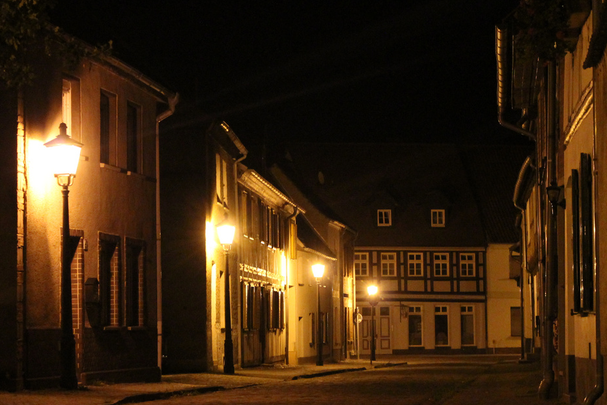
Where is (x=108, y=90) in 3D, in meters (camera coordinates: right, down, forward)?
(-3.62, -2.07, 24.62)

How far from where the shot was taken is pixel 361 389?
2475cm

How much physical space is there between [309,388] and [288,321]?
22.7 meters

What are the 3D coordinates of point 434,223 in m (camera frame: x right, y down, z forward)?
(7.38, 1.19, 75.12)

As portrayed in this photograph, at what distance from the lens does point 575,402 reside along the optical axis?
669 inches

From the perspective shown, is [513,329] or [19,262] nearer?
[19,262]

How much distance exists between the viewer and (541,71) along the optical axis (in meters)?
21.2

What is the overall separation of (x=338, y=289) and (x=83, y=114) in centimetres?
3880

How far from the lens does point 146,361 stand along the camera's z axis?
26301 millimetres

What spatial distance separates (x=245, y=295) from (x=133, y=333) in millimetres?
12627

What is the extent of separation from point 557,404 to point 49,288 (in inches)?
342

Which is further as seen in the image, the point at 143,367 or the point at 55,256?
the point at 143,367

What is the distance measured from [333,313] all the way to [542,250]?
1515 inches

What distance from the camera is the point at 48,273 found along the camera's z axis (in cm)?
2173

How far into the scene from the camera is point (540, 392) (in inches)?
734

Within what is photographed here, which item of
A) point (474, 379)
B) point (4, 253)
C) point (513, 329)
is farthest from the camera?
point (513, 329)

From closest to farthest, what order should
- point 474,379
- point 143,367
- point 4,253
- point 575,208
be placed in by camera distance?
point 575,208 → point 4,253 → point 143,367 → point 474,379

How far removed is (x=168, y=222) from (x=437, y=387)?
30.4 ft

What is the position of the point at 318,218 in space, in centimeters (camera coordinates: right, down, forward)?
(68, 71, 5923)

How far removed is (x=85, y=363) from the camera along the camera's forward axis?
2308 cm

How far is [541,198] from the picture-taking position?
20.4m

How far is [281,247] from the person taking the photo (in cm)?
4695

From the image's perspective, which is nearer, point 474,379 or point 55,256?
point 55,256
